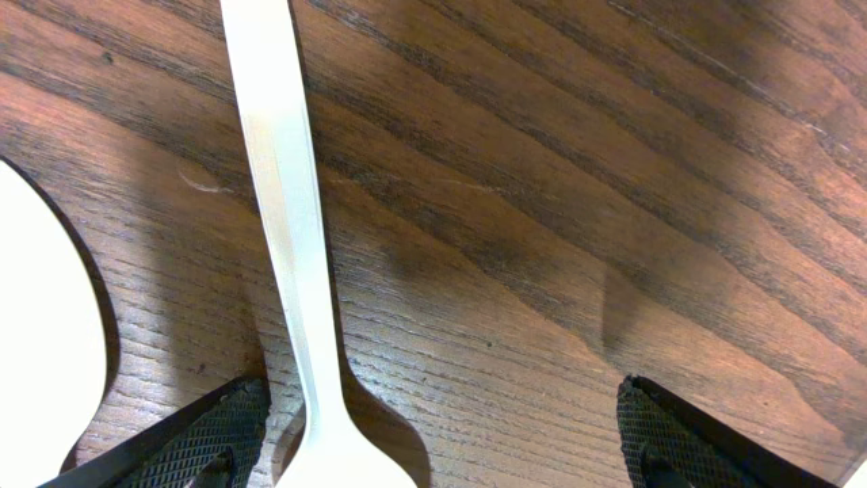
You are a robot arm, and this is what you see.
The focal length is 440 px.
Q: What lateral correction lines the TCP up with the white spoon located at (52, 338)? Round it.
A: 7 cm left.
